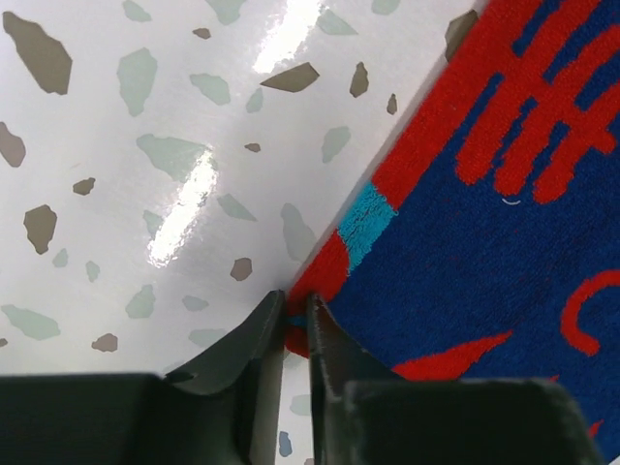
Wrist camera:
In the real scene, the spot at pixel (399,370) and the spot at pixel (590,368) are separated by 8.6 cm, point to point.
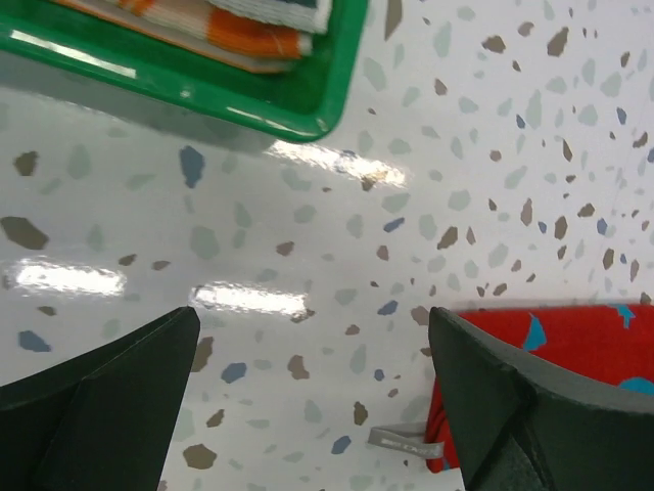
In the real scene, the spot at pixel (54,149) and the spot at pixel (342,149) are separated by 14.9 cm, point to point.
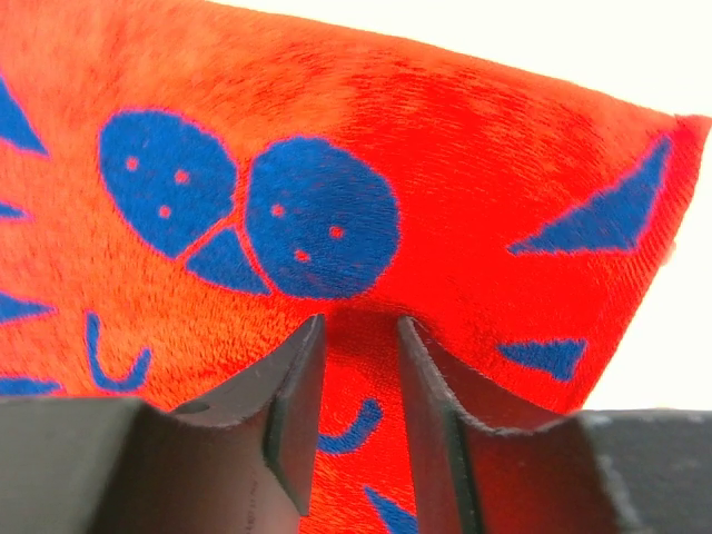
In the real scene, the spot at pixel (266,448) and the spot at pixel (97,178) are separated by 13.9 cm, point to point.
